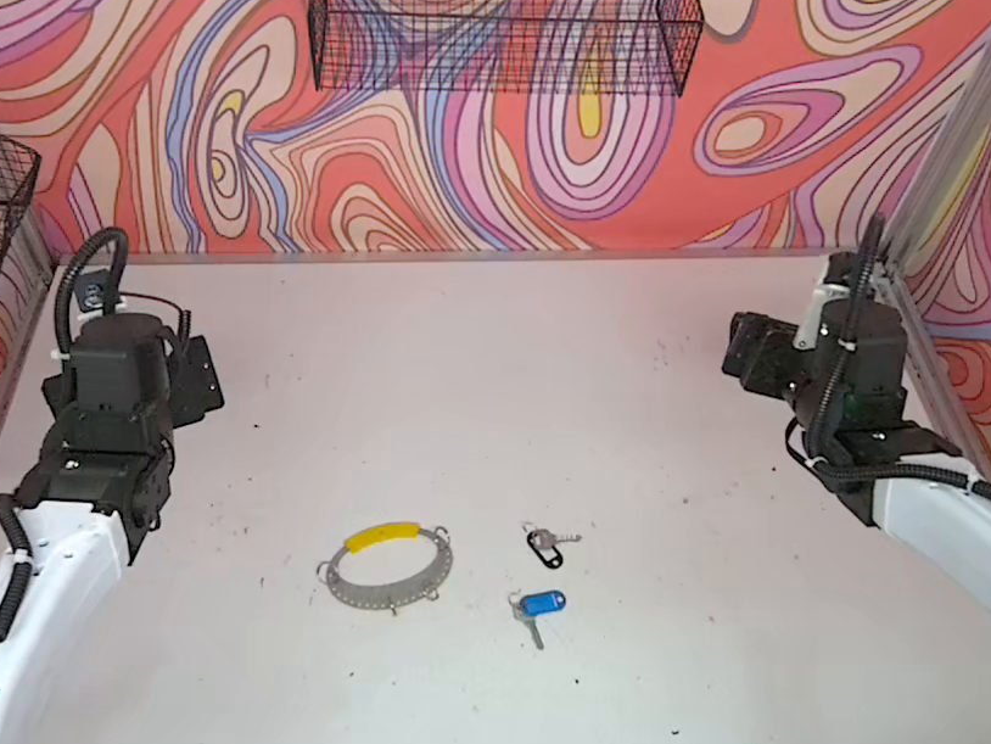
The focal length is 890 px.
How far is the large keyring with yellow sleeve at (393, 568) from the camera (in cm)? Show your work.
Physical size: about 13.6 cm
Endpoints: (333, 592), (453, 543)
Apparent size = sqrt((453 - 333)^2 + (592 - 543)^2) = 130 px
Depth = focal length * physical size / apparent size = 890 * 13.6 / 130 = 93.1 cm
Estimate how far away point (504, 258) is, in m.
1.290
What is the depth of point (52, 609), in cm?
49.4
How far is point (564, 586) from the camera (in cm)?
93.1
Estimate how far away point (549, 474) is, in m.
1.016
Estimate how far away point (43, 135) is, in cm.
112.5
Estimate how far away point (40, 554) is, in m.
0.531
